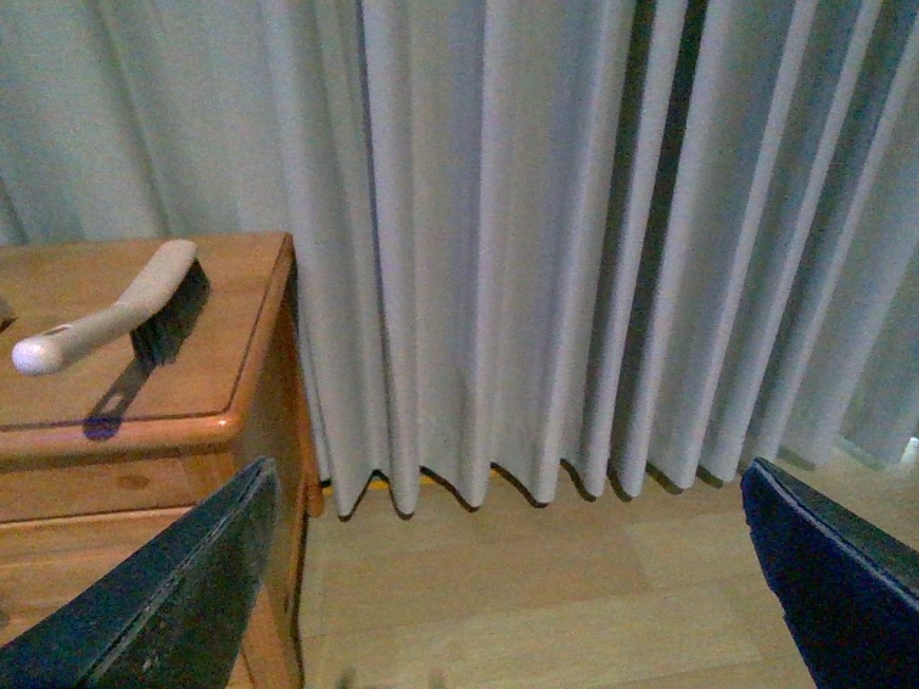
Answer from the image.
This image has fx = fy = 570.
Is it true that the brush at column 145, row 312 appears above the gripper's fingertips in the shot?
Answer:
Yes.
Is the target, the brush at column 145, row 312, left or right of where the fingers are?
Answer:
Left.
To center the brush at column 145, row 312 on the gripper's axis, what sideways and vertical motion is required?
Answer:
Left 10.4in, then down 5.3in.
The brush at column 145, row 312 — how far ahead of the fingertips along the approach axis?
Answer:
13.3in.
